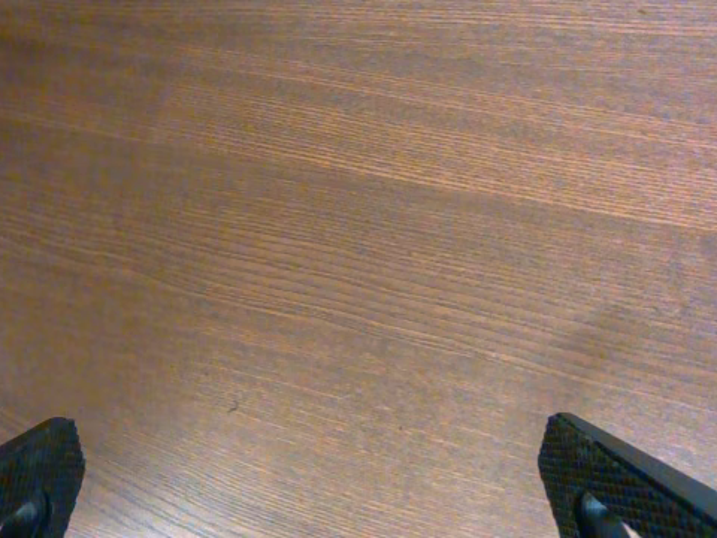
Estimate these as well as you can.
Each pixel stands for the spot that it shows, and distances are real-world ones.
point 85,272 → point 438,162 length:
27.4 centimetres.
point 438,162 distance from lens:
33.4 centimetres.
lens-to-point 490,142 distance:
33.2 centimetres.
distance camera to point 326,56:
35.3 centimetres.
